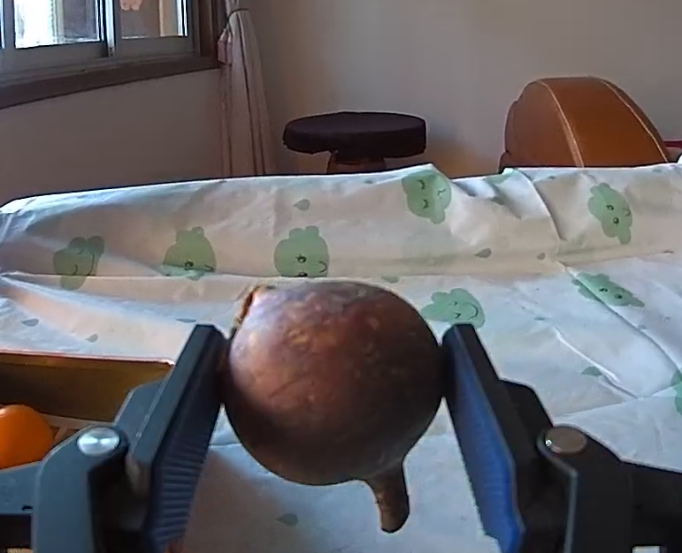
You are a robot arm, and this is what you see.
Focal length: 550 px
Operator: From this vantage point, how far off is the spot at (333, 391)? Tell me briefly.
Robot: The estimated depth of the spot at (333, 391) from the camera is 99 millimeters.
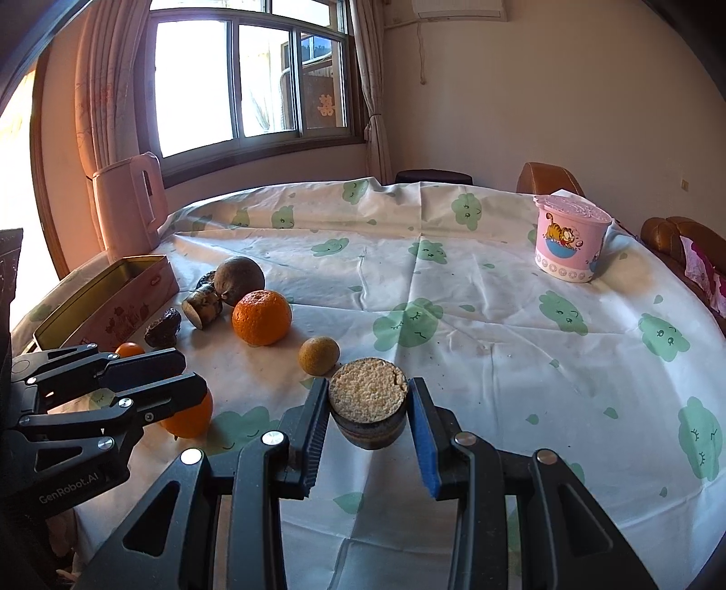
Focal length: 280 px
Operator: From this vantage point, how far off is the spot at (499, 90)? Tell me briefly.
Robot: The estimated depth of the spot at (499, 90) from the camera is 1517 millimeters.
